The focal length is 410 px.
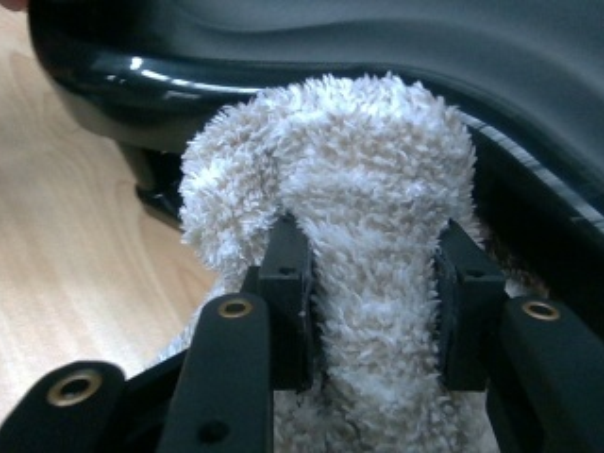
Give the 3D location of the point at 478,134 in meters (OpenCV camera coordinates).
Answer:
(0.041, -0.021, 0.092)

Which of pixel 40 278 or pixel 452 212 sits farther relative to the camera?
pixel 40 278

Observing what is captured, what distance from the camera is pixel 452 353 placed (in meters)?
0.078

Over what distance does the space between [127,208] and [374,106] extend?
0.546 ft

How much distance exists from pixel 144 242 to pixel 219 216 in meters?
0.120

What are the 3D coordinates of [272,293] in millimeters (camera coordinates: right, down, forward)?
(-5, 12, 76)

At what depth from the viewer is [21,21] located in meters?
0.312

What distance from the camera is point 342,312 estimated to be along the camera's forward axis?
0.282 feet

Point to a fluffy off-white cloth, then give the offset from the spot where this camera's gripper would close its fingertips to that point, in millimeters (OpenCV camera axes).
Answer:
(365, 227), offset (-1, -6, -23)

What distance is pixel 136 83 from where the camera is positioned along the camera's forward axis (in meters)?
0.109

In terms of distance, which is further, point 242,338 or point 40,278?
point 40,278

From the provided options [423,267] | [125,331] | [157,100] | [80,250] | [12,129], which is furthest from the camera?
[12,129]

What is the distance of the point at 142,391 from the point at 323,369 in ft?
0.121

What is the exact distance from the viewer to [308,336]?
0.079 m

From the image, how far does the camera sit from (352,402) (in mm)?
84

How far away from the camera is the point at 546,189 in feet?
0.341

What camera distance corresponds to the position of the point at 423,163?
0.089 metres

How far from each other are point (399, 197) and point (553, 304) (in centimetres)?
3.6
